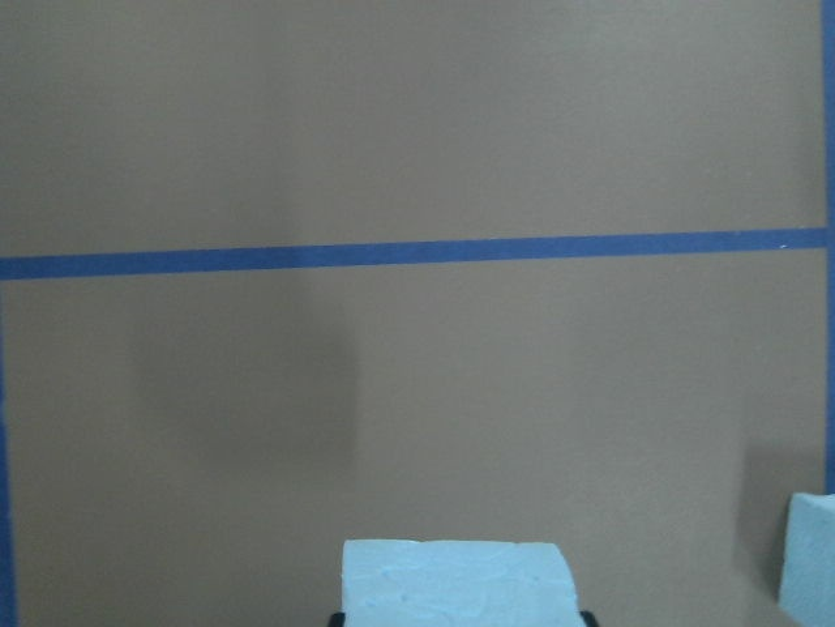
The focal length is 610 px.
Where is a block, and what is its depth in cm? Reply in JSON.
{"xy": [398, 581], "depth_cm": 15.6}
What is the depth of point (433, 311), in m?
0.281
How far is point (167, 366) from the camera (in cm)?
27.4
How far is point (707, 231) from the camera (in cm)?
28.8
